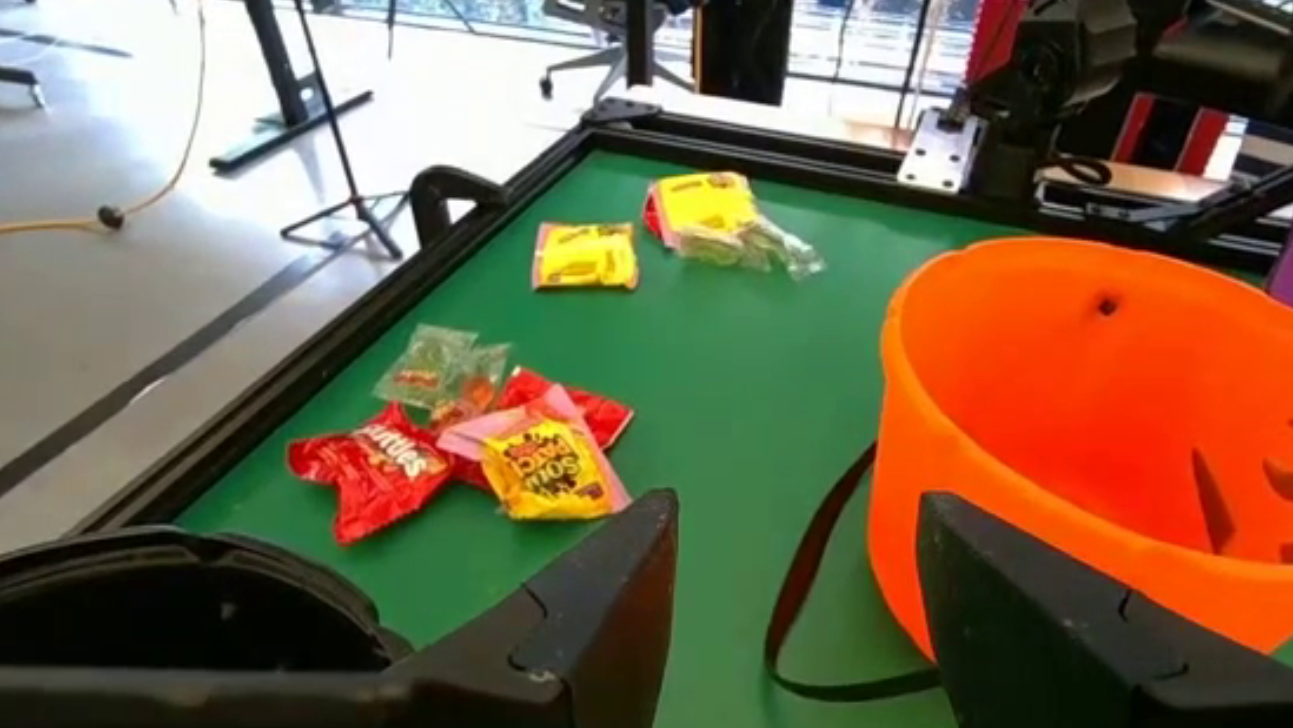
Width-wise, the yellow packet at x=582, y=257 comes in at 0.071 m.
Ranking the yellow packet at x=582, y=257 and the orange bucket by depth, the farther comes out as the yellow packet.
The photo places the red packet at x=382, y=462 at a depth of 0.380 m.
